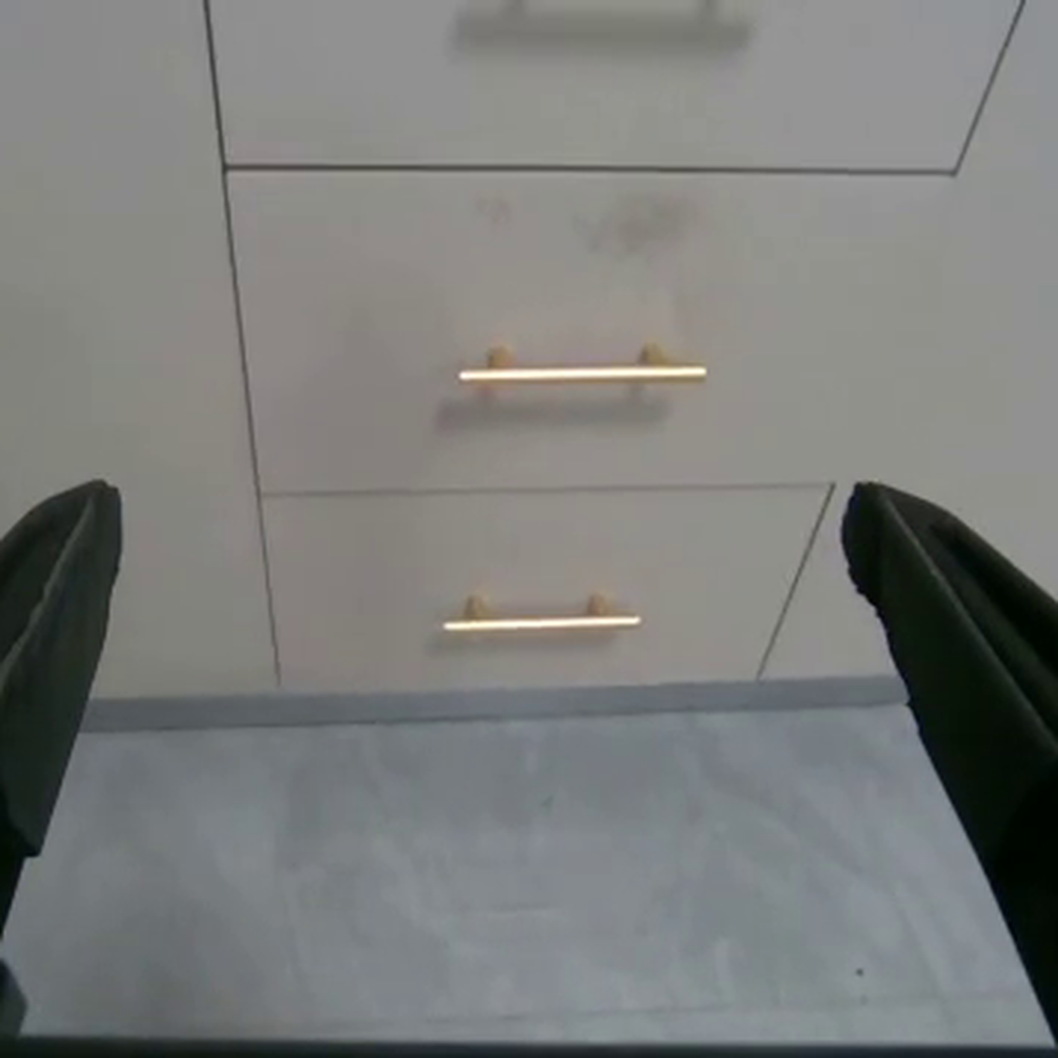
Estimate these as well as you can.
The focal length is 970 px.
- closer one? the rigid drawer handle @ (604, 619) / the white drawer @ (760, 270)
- the white drawer
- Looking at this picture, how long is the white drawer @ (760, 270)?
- about 0.403 m
